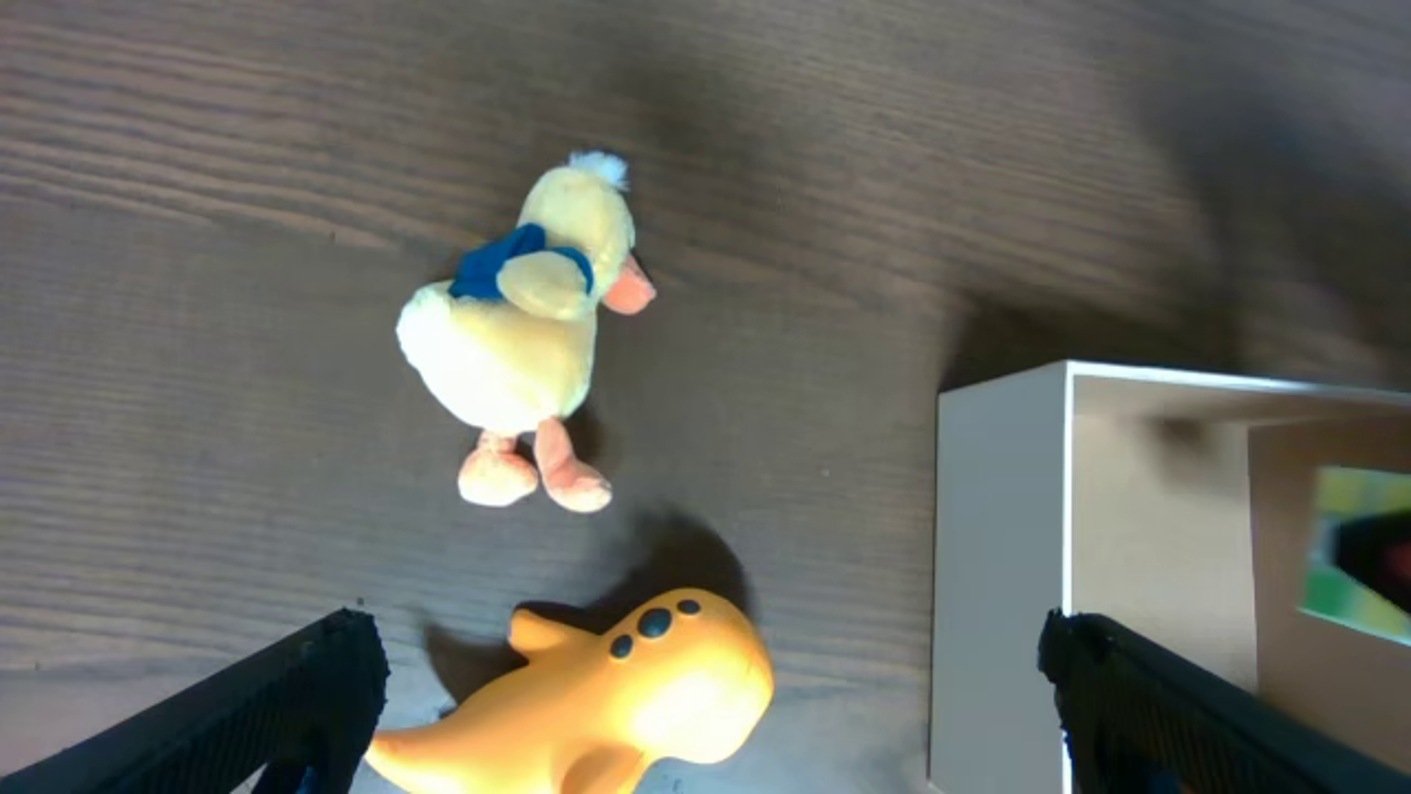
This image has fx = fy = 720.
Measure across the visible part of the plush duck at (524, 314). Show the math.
Physical span ≈ 14.2 cm
Edges: (484, 503), (556, 169)
Span in pixels = √((556 - 484)² + (503 - 169)²) = 342 px
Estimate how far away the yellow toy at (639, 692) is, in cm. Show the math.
Physical span ≈ 12.3 cm
Edges: (446, 717), (772, 676)
Span in pixels = √((772 - 446)² + (717 - 676)²) = 329 px
Depth = focal length × physical span / span in pixels = 720 × 12.3 / 329 = 26.9 cm
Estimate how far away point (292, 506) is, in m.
0.30
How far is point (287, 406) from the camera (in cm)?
30.9
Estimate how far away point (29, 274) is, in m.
0.30
